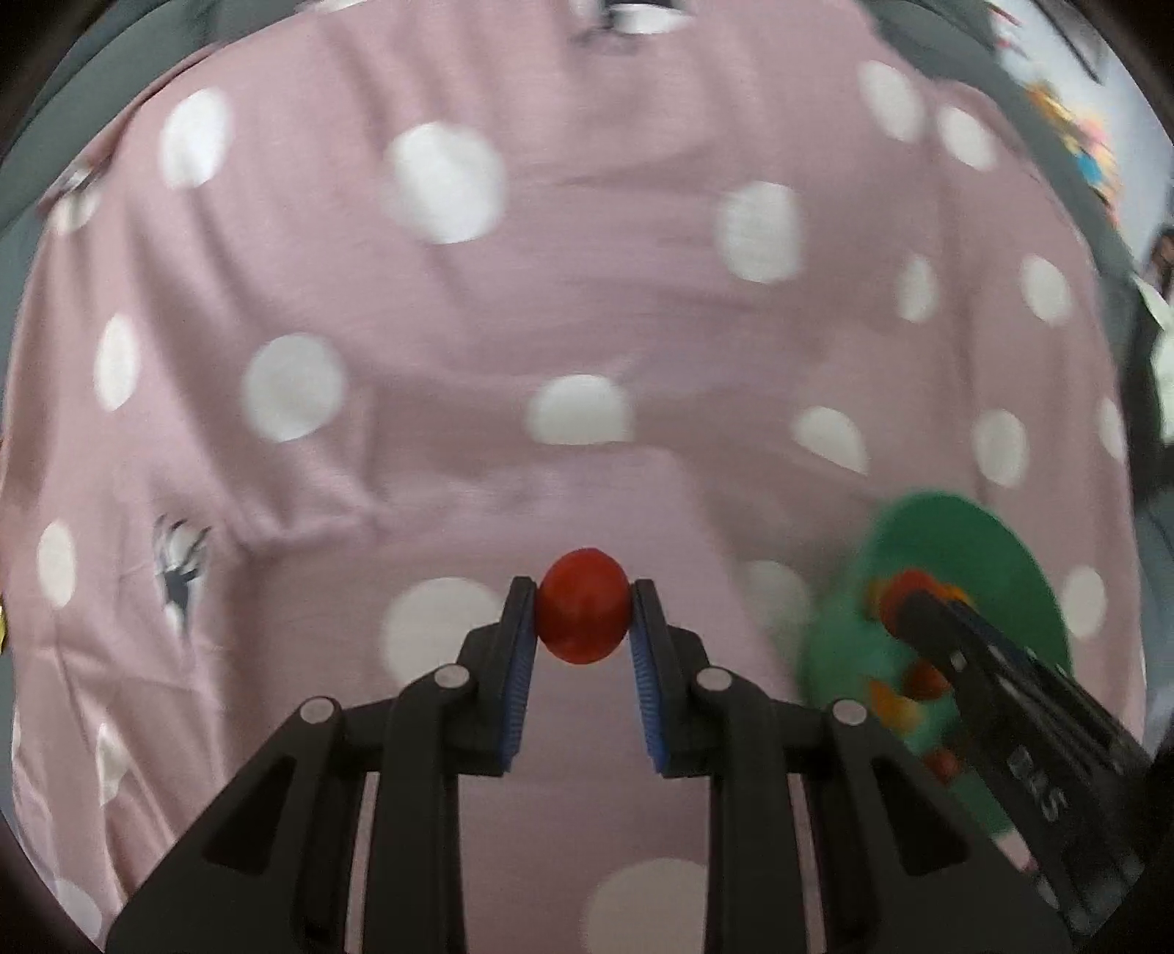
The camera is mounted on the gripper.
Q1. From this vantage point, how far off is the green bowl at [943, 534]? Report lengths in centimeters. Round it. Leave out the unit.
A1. 22

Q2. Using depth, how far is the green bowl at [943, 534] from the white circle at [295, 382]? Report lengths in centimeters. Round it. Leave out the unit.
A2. 42

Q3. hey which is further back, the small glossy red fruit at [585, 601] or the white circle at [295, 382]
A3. white circle

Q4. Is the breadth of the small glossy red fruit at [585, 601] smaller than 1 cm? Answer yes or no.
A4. No

